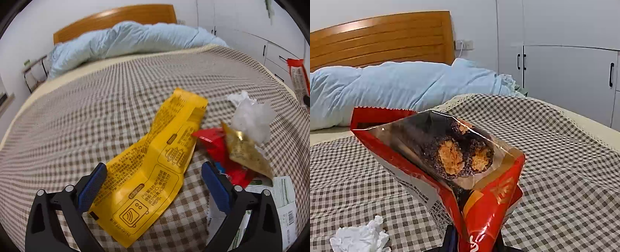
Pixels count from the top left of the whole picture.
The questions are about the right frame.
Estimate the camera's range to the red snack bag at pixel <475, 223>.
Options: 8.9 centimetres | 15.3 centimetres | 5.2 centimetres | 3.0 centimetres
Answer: 8.9 centimetres
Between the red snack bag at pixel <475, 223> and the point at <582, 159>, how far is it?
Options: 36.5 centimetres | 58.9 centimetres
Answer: 36.5 centimetres
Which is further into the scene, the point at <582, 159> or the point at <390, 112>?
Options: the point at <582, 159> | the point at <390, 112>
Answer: the point at <582, 159>
